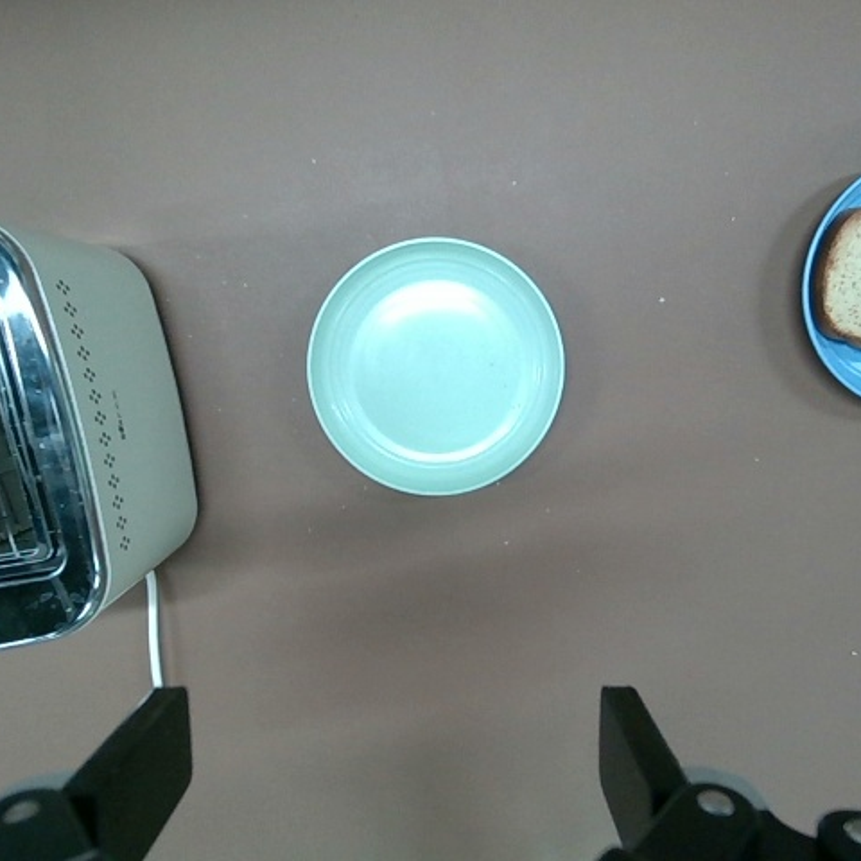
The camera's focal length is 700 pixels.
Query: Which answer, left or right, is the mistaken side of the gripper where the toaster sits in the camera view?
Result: right
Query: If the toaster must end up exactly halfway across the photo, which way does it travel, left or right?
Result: right
